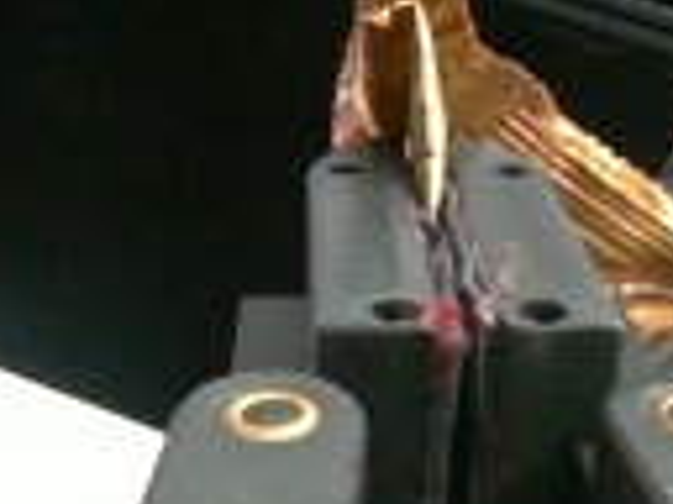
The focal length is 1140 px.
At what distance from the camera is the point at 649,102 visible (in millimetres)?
1081

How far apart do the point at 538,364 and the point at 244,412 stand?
0.75 inches

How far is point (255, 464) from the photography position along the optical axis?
66 millimetres

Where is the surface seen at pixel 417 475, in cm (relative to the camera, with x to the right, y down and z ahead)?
(0.5, 1.5, 7.8)

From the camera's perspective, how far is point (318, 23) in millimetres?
1120

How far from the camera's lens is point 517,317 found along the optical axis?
75 mm

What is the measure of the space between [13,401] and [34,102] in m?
0.831

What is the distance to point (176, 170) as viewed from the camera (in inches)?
45.86

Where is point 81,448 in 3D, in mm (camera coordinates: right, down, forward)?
(-94, 72, 421)

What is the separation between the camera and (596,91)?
3.580 ft

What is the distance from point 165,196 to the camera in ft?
3.838

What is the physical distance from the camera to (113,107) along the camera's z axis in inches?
46.26

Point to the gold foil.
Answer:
[423,86]
